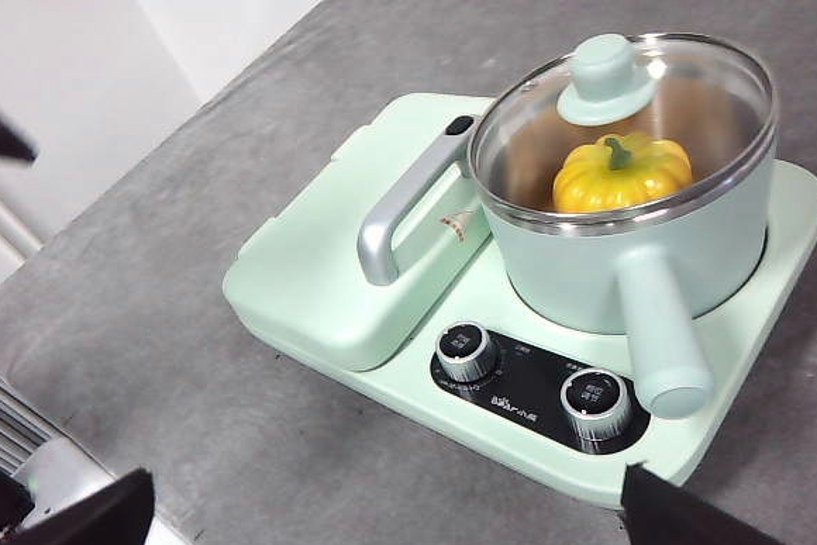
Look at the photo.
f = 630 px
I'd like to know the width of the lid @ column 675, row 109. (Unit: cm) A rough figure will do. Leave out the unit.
10
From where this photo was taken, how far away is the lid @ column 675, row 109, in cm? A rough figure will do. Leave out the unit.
37
